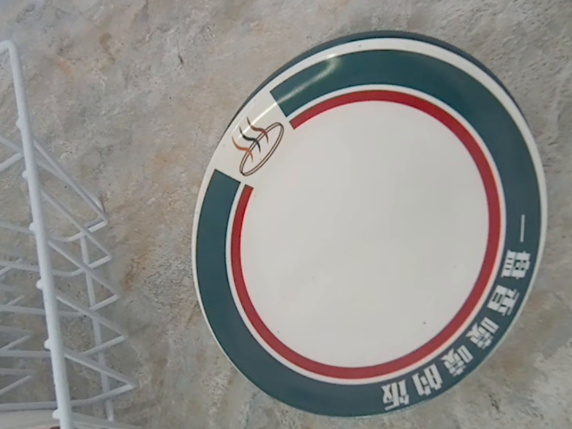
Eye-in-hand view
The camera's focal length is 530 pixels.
> the plate at pixel (369, 224), width
7.0 in
